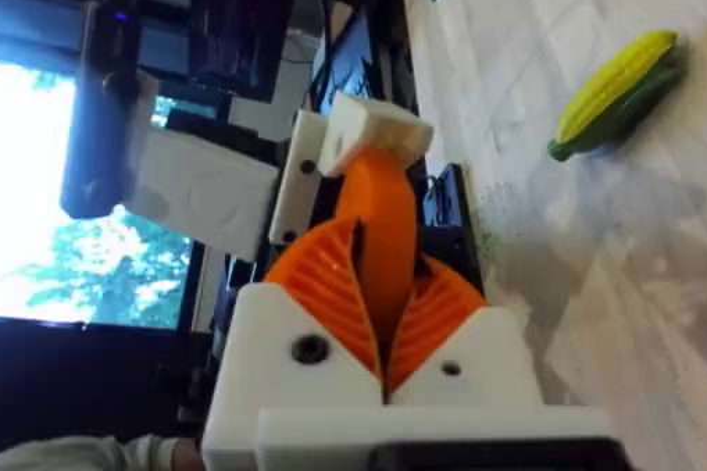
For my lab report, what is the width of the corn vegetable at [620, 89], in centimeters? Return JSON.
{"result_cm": 3.9}
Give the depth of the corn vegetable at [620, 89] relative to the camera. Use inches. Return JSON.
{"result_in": 11.1}
